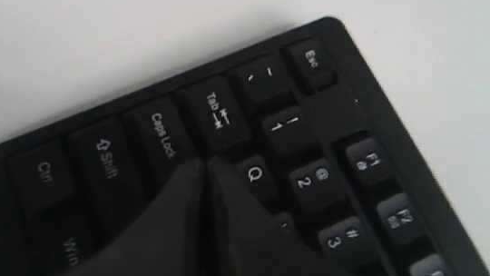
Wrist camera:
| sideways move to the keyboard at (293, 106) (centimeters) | right 3.0 |
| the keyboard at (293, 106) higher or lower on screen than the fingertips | higher |
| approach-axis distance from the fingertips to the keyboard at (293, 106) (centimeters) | 3.7 |
